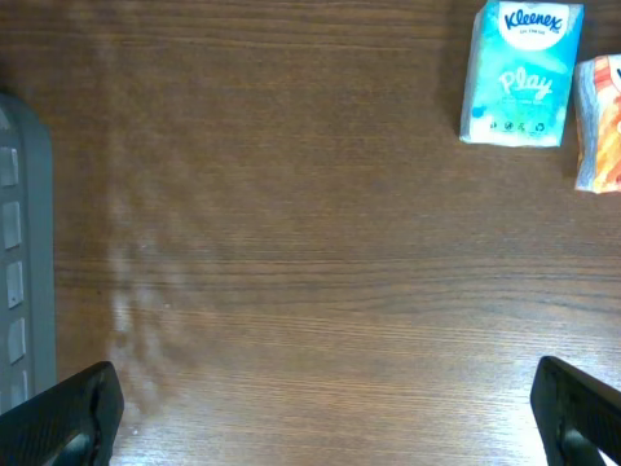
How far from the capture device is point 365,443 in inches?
12.15

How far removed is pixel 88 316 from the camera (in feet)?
1.043

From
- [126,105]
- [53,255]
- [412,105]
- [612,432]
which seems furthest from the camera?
[53,255]

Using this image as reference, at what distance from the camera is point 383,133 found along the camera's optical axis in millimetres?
267

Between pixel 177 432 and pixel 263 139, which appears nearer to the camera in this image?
pixel 263 139

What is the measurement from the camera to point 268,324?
0.301m

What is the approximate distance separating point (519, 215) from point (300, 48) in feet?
0.577

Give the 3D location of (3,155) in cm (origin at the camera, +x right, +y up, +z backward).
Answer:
(-18.0, 4.5, -25.4)

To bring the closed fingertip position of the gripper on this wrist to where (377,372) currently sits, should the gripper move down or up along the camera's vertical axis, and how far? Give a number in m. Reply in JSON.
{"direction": "down", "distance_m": 0.065}

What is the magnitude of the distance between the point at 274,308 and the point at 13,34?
254mm

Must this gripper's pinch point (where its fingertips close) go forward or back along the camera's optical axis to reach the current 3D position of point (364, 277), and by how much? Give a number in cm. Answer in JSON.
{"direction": "forward", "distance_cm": 19.0}

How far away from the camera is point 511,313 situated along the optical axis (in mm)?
277

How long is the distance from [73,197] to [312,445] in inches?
9.87

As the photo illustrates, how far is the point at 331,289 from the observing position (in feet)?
0.952

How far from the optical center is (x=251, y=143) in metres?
0.279

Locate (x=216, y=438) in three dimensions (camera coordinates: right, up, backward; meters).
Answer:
(-0.071, -0.157, -0.323)

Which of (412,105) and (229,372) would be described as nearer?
(412,105)

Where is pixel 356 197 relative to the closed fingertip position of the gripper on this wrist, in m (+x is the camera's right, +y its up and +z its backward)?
(0.027, 0.057, -0.182)

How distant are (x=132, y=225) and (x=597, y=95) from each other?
30.0 cm

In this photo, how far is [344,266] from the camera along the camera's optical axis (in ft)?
0.938

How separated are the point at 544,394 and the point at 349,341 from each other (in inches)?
8.35

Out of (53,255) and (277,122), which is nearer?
(277,122)

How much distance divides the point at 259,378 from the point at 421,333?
0.122 meters

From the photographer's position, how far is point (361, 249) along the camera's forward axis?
282 millimetres

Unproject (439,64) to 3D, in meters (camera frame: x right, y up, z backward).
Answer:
(0.080, 0.104, -0.256)

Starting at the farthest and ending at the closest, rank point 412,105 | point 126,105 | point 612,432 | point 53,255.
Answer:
point 53,255
point 126,105
point 412,105
point 612,432

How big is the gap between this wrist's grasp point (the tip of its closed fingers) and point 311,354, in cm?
21.2
